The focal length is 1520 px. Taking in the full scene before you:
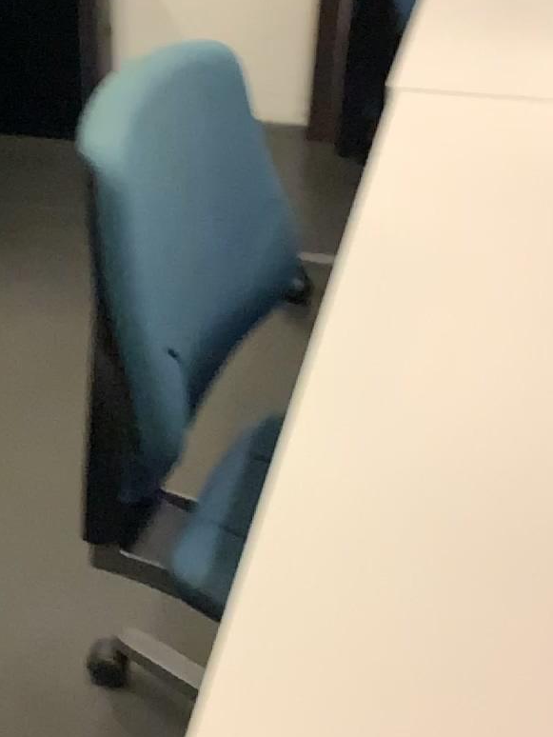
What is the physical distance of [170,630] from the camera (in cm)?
219

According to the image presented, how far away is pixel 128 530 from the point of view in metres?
1.71

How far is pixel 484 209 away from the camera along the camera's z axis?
1.82 metres

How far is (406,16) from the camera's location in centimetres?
256

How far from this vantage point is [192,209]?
1598mm

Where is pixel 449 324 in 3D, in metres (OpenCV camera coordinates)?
(0.18, -0.05, 1.59)

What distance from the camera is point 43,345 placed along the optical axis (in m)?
2.95

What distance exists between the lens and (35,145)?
12.7 ft

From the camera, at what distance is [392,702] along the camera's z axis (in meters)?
1.09

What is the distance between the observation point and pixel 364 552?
1248mm
